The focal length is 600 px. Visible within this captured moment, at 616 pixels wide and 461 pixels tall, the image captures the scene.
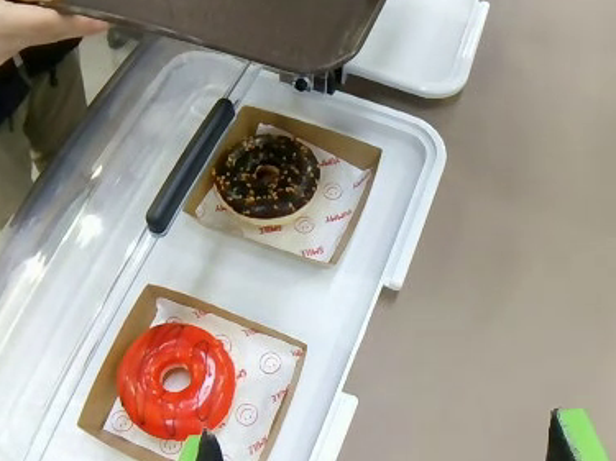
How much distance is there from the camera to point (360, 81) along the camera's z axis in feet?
2.154

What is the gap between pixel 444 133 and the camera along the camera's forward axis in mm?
639

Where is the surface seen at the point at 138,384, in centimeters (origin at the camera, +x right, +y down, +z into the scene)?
(-12.6, 11.4, 42.1)

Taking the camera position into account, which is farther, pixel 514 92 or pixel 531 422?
pixel 514 92

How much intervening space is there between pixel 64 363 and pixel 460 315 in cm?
35.2

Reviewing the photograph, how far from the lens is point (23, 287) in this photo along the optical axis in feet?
1.535

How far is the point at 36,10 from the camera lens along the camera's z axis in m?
0.354

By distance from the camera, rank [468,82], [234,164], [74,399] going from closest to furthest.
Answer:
[74,399] → [234,164] → [468,82]

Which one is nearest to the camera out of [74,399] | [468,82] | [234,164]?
[74,399]

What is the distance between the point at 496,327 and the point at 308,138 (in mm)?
256

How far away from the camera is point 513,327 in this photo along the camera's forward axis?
541 mm

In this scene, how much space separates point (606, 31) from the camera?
788mm

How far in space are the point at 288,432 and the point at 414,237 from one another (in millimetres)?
208

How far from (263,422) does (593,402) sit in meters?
0.314

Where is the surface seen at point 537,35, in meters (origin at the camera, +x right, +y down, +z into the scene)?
(0.309, -0.268, 0.740)

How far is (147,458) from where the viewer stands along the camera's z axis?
40.7 cm

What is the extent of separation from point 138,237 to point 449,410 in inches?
12.13

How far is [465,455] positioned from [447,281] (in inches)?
6.52

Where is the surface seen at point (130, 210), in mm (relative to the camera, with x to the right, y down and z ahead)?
(-159, -19, 519)

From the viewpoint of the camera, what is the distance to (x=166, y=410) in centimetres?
41.6

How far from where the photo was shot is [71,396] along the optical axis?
0.426 m

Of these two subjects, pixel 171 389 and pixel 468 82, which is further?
pixel 468 82

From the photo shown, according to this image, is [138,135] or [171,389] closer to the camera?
[171,389]
